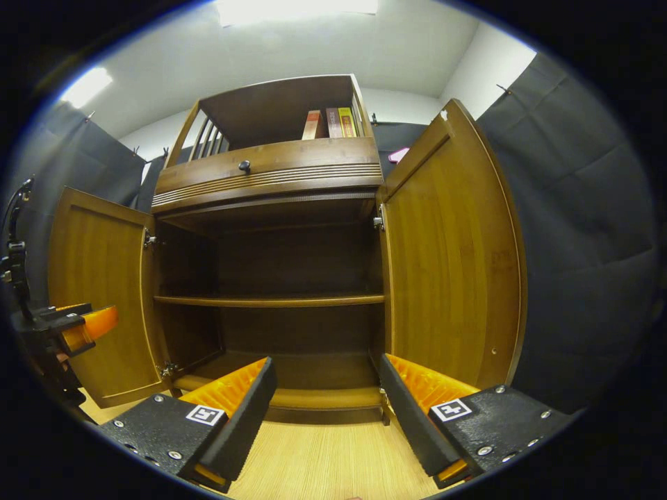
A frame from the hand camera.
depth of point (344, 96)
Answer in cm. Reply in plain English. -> Seen from the camera, point (344, 96) lies at a depth of 64.4 cm.
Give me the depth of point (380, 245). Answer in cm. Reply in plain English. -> In camera coordinates, point (380, 245) has a depth of 41.8 cm.
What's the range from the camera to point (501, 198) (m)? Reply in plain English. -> The z-distance from the camera to point (501, 198) is 0.120 m.
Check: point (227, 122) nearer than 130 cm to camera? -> Yes.
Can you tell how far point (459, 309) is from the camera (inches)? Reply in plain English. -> Point (459, 309) lies at roughly 7.0 in from the camera.
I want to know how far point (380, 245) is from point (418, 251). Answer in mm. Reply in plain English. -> Between point (380, 245) and point (418, 251), the distance is 151 mm.
